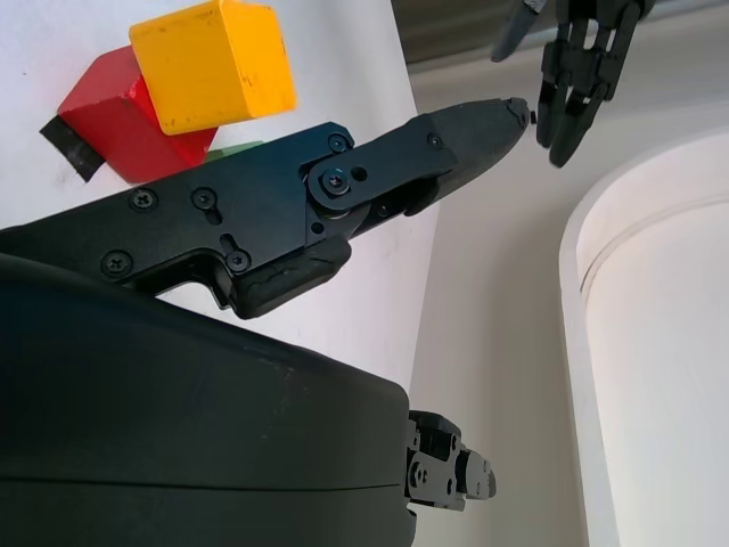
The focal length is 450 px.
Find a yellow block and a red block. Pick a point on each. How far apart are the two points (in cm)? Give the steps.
Yellow block: pixel (211, 57), depth ≈ 18.9 cm
Red block: pixel (107, 108), depth ≈ 20.4 cm
Gap across the image ≈ 5.5 cm
Depth gap = 20.4 - 18.9 = 1.5 cm
Distance = √(gap across the image² + depth gap²) = √(5.5² + 1.5²) = 5.7 cm
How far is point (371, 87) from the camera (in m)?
0.651
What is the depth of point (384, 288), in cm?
66.7
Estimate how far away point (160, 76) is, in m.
0.199
